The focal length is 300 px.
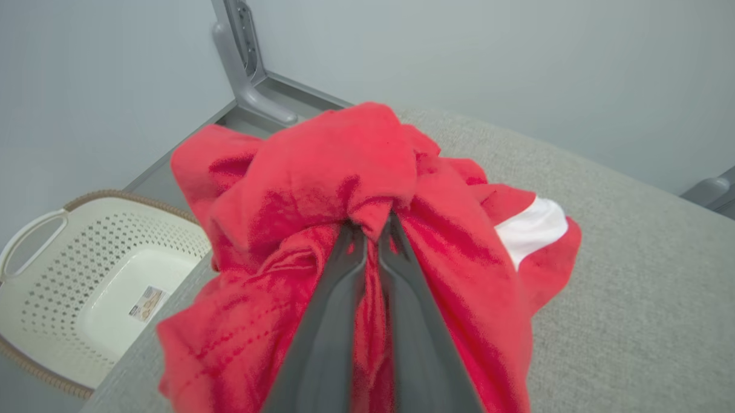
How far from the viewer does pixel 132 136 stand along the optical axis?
0.497 meters

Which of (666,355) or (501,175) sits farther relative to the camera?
(501,175)

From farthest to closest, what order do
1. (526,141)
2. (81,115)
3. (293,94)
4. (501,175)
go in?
(293,94) > (81,115) > (526,141) > (501,175)

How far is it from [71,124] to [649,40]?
0.816 meters

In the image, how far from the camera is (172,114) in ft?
1.803

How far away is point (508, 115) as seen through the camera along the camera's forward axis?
550 mm

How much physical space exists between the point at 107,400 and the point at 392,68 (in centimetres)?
61.6

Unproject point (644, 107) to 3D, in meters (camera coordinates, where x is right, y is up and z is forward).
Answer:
(0.421, 0.151, 0.436)

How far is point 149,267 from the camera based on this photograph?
524 mm

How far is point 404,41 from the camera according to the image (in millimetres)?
540

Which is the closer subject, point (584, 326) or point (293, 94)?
point (584, 326)

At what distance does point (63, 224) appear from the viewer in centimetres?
42.7

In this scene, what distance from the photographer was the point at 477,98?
0.554 meters

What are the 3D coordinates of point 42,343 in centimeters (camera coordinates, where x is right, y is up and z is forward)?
(-44.0, -18.7, 36.9)

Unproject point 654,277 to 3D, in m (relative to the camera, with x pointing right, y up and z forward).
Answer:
(0.198, -0.049, 0.199)

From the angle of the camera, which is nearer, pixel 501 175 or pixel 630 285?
pixel 630 285

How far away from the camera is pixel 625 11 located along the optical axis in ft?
1.208

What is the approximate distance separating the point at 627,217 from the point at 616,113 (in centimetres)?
33.9

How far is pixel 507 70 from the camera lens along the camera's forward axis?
1.617ft

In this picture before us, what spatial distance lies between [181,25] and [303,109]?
31.1 centimetres

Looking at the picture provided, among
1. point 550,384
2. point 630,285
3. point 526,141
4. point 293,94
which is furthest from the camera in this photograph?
point 293,94

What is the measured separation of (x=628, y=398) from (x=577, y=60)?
46.2 centimetres

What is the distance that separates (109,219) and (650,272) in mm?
682
